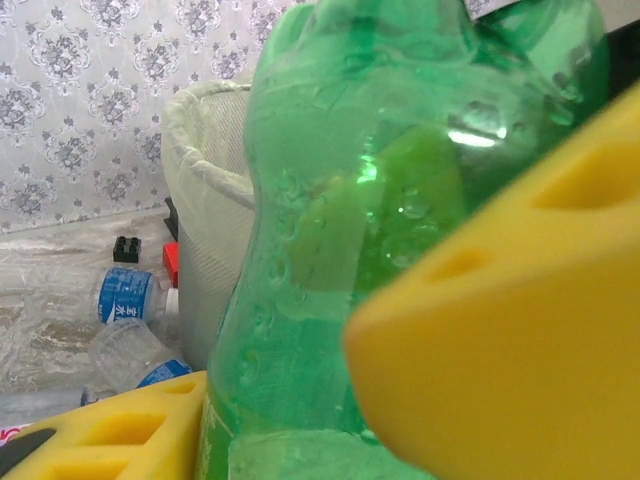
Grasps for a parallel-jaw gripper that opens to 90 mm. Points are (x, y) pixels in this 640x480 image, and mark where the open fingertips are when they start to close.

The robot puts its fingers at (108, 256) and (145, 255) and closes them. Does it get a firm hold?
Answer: Yes

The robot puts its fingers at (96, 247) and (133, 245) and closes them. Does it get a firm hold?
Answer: No

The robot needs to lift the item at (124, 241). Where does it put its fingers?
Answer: [[106, 253], [148, 254]]

